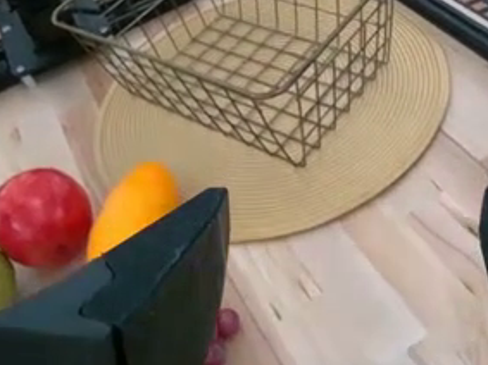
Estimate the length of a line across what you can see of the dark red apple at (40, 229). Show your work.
Physical span ≈ 7.9 cm
Opposite edges: (40, 169), (40, 266)
Apparent span = 266 - 169 = 97 px
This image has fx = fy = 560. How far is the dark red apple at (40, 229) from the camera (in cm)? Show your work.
Depth = focal length * physical span / apparent span = 560 * 7.9 / 97 = 45.6 cm
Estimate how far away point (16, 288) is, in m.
0.466
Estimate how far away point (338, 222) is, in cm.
46.7
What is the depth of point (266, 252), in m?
0.459
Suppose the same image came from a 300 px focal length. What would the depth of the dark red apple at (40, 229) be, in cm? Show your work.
Depth = focal length * physical span / apparent span = 300 * 7.9 / 97 = 24.4 cm
